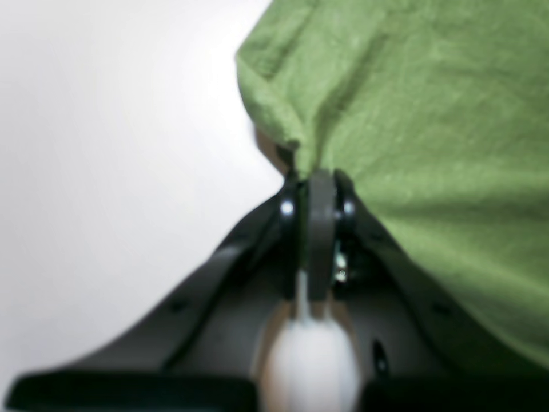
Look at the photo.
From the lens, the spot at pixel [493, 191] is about 4.4 in away.
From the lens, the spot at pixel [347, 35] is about 5.1 in away.
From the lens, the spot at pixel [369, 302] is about 3.2 in away.
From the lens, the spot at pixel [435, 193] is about 4.6 in away.
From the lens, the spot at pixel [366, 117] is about 5.0 in away.
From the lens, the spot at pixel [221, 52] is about 5.4 in away.
